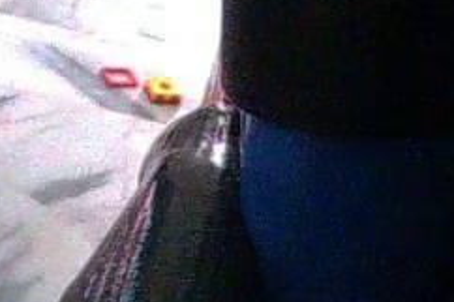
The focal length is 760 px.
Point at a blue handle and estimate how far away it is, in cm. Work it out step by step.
Position in the image: (359, 241)
Opposite edges: (259, 261), (445, 273)
Span in pixels = sqrt((445 - 259)**2 + (273 - 261)**2) = 186 px
Actual span ~ 1.6 cm
Distance = focal length * actual span / span in pixels = 760 * 1.6 / 186 = 6.5 cm
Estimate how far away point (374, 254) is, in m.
0.065
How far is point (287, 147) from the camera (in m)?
0.063
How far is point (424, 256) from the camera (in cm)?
6.6
